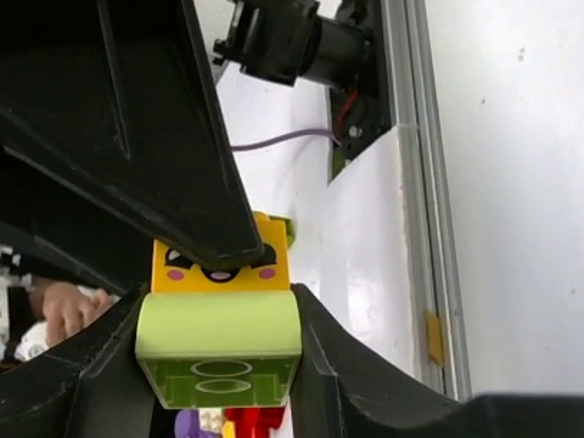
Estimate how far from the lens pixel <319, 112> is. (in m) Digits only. 0.662
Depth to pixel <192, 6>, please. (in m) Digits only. 0.152
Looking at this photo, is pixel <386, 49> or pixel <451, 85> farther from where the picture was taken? pixel <386, 49>
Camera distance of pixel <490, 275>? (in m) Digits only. 0.382
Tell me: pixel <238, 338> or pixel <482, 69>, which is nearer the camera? pixel <238, 338>
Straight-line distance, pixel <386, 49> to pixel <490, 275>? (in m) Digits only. 0.246
